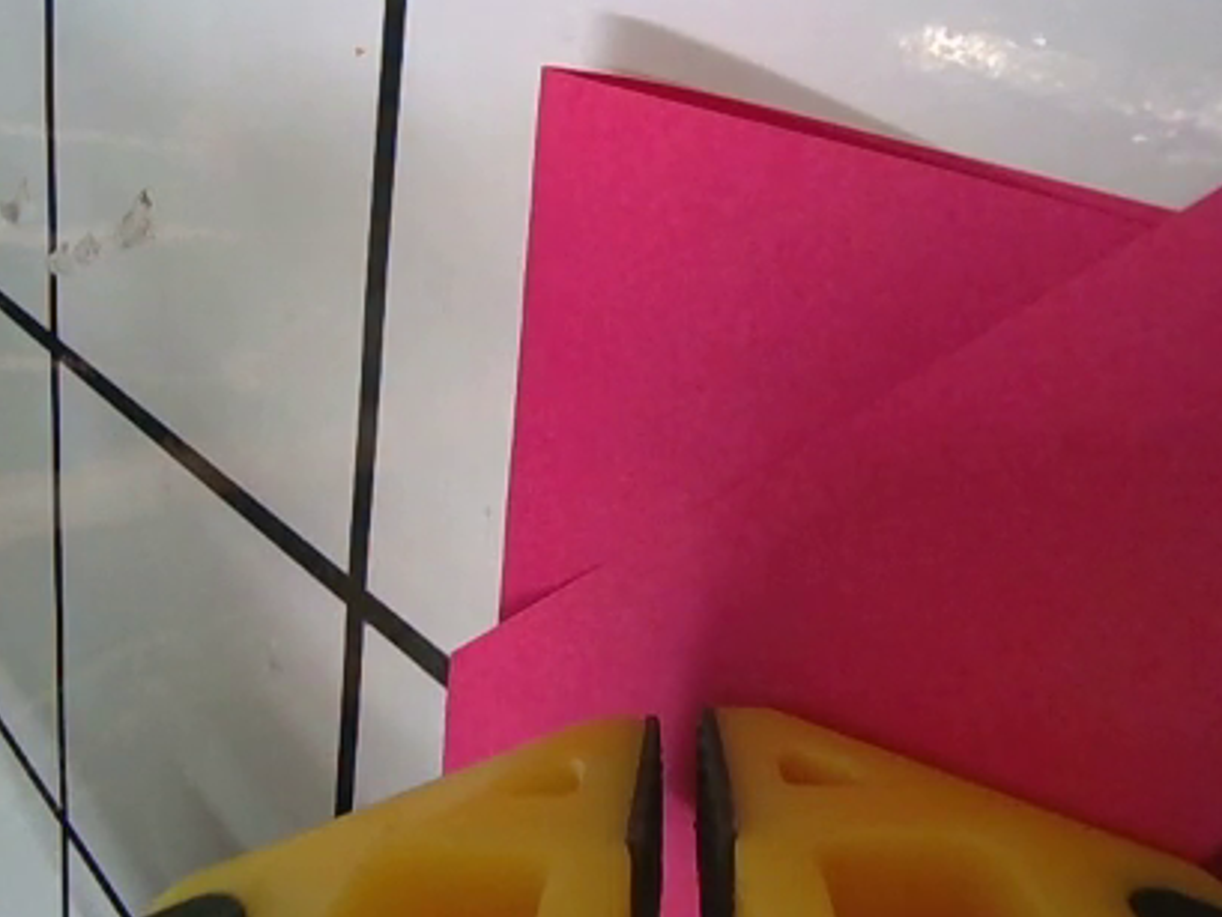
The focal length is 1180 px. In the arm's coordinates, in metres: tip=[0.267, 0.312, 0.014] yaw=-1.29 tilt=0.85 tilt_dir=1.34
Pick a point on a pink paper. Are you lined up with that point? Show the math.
Pink paper: pixel (1154, 542)
Where the gripper would land, going straight down: (685, 773)
Error right in the picture ≈ 0.038 m
Error up in the picture ≈ 0.026 m
Picture right, in the arm's axes = (cos(yaw), sin(yaw)) = (cos(-1.29), sin(-1.29)) = (0.277, -0.961)
Picture up, in the arm's axes = (-sin(yaw), cos(yaw)) = (0.961, 0.277)
Move = error right × picture right + error up × picture up = 0.038 × (0.277, -0.961) + 0.026 × (0.961, 0.277) = (0.036, -0.029) m
Goal = tip + move = (0.267, 0.312) + (0.036, -0.029) = (0.303, 0.283) m
Distance to move = √(0.036² + (-0.029)²) = 0.046 m
Lined up (within 0.02 m)? 0.046 ≥ 0.02, so no
